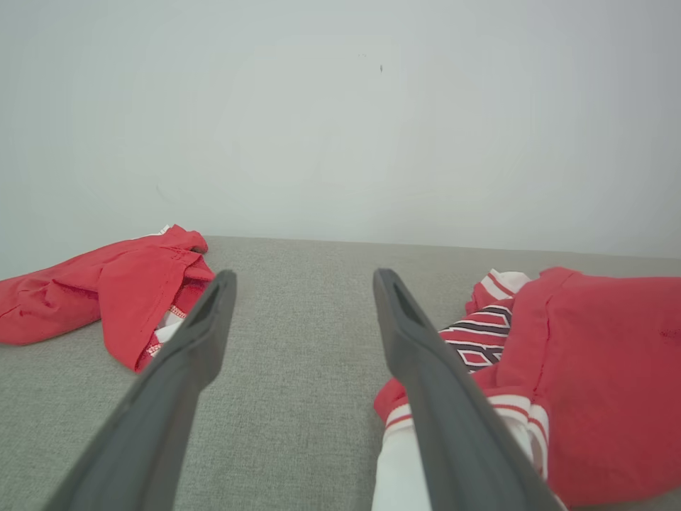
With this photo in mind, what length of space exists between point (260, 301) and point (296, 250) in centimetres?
13.3

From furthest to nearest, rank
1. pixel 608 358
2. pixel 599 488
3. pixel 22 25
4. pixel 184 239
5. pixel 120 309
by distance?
pixel 22 25 → pixel 184 239 → pixel 120 309 → pixel 608 358 → pixel 599 488

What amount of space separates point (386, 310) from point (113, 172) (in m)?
0.710

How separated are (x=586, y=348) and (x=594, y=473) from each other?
0.236 ft

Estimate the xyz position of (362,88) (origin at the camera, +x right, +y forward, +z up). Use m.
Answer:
(0.034, 0.600, 0.283)

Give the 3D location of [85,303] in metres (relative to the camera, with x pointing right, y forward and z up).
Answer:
(-0.240, 0.294, -0.045)

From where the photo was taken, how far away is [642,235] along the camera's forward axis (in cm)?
73.4

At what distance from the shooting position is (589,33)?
59.1cm

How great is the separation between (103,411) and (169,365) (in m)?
0.223

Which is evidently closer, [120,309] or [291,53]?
[120,309]

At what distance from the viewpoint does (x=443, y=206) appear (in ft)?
2.257

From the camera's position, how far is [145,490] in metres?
0.051

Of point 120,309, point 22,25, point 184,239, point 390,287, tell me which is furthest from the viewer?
point 22,25

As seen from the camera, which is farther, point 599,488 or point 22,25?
point 22,25

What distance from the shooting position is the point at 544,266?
0.477 m

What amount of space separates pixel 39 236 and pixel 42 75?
0.324m

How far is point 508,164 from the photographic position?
665 mm

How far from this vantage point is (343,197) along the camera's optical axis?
2.194ft

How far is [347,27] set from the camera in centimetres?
56.5

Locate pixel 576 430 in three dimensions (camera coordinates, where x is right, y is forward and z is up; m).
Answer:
(0.133, 0.201, -0.099)

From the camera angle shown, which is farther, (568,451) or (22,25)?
(22,25)

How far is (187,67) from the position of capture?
0.565m

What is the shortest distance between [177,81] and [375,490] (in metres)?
0.651
